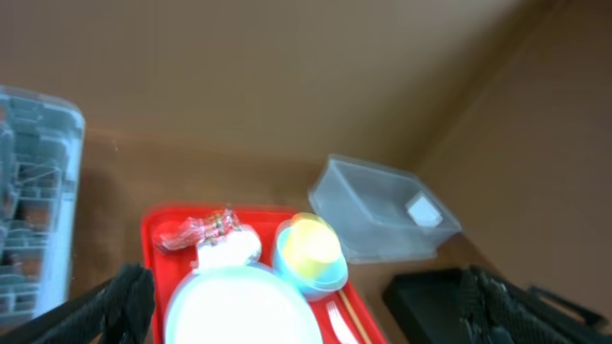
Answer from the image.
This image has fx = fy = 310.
What's the offset between my fingertips and the plate located at (234, 304), per axis of my own frame? A rough figure will do. Write numbers in words.
=> Left: nine centimetres, then down: twenty-four centimetres, then forward: twenty centimetres.
How far are the tips of the gripper jaws from the yellow cup located at (311, 251)? A rough figure will do. Write numbers in words.
=> Thirty-one centimetres.
